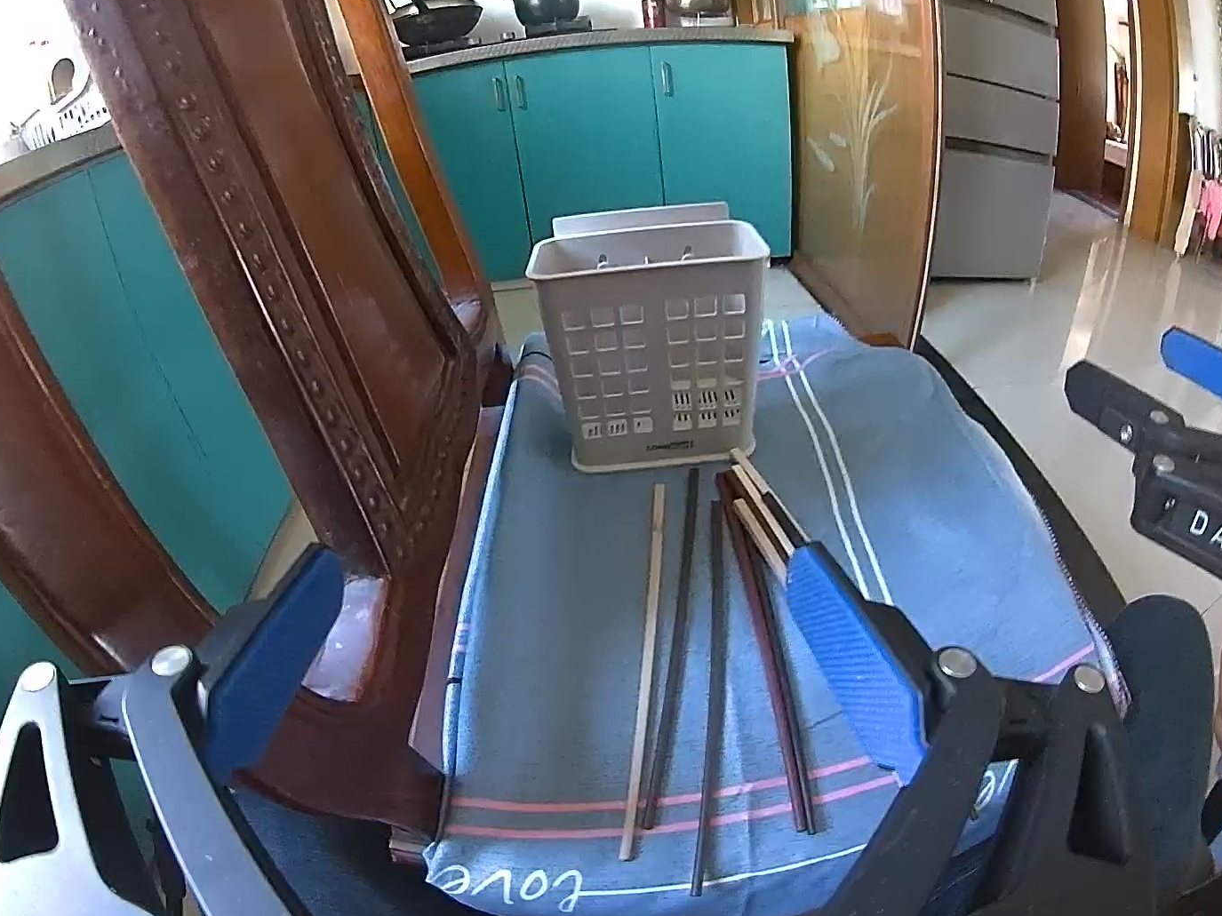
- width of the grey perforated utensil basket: 13.3 centimeters.
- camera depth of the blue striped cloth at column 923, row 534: 28.8 centimeters.
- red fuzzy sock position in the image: Can't see any red fuzzy sock.
